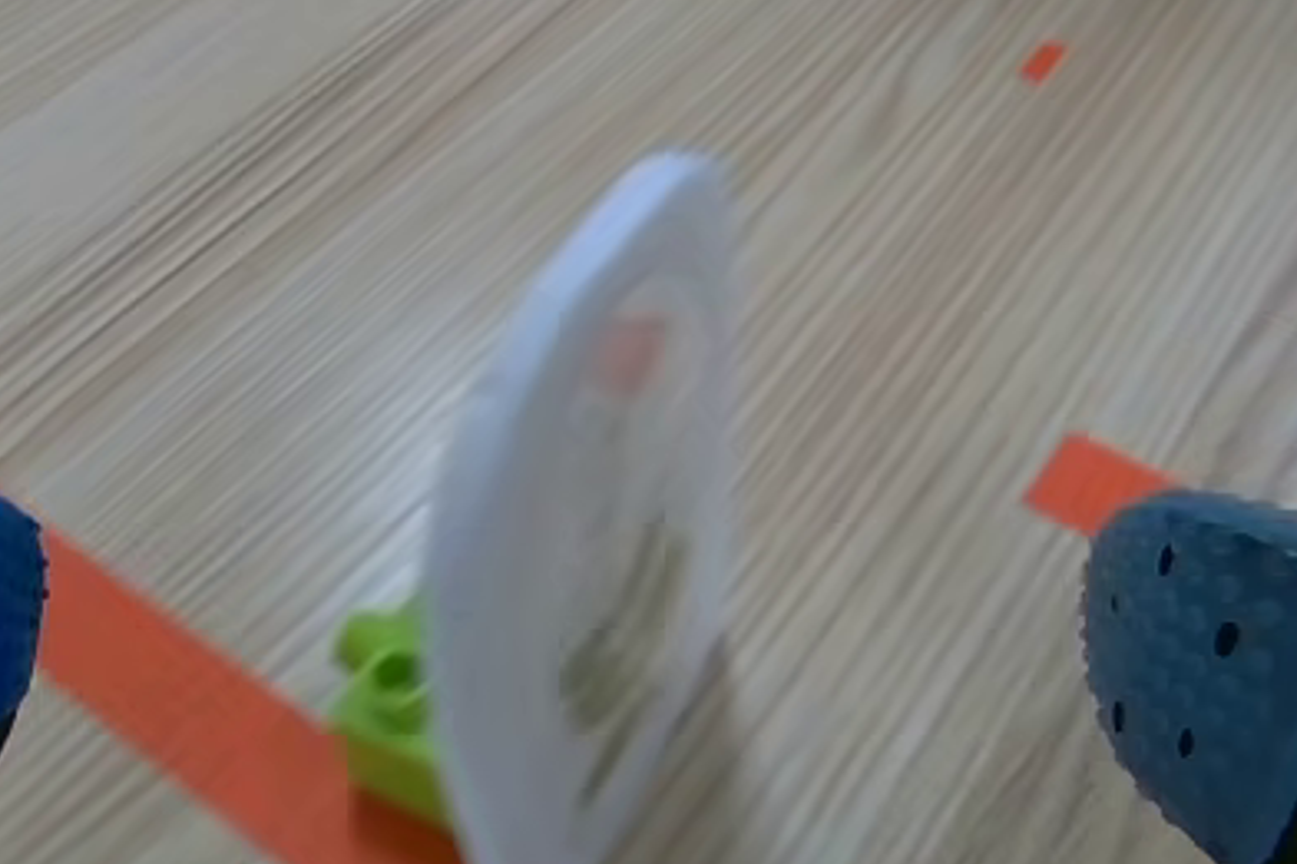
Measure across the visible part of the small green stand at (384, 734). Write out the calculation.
Real size ~ 2.9 cm
Edges: (368, 610), (394, 807)
Size in pixels = sqrt((394 - 368)**2 + (807 - 610)**2) = 199 px
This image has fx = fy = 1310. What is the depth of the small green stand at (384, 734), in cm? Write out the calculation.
Depth = focal length * real size / size in pixels = 1310 * 2.9 / 199 = 19.1 cm
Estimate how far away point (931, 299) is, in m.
0.238
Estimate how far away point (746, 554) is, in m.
0.206
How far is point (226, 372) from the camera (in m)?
0.242
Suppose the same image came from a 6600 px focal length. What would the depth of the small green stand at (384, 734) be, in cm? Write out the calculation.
Depth = focal length * real size / size in pixels = 6600 * 2.9 / 199 = 96.2 cm
